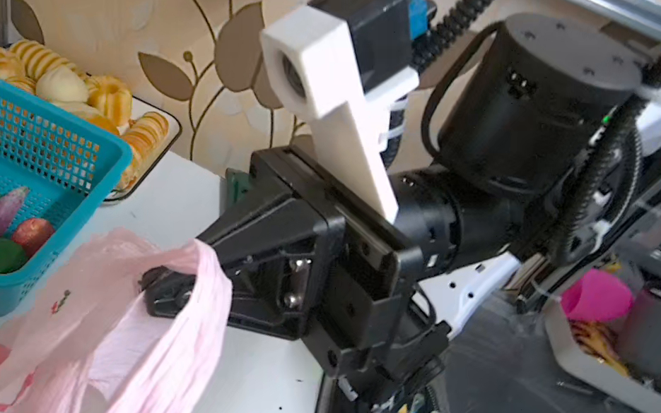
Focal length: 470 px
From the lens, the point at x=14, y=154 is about 57.6 centimeters away.
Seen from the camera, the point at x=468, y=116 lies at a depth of 24.8 centimeters.
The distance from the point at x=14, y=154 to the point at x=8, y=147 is 1.3 centimeters.
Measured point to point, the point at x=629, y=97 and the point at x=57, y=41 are 84.8 centimeters apart.
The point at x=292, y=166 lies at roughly 23.3 centimeters from the camera.
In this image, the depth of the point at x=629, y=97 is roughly 23.9 centimeters.
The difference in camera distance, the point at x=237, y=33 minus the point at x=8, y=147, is 16.2 centimeters.
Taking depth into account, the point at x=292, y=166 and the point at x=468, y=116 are 8.5 centimeters apart.
